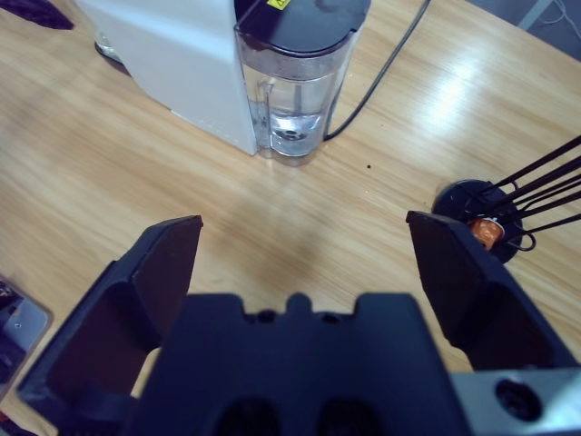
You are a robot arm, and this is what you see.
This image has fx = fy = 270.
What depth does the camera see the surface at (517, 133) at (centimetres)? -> I'd say 36.8 cm.
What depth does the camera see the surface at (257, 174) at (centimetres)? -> I'd say 33.5 cm.
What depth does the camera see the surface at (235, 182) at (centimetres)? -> I'd say 33.1 cm.
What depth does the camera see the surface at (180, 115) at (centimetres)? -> I'd say 34.8 cm.
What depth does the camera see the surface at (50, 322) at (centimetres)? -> I'd say 28.0 cm.
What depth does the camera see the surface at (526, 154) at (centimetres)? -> I'd say 36.1 cm.
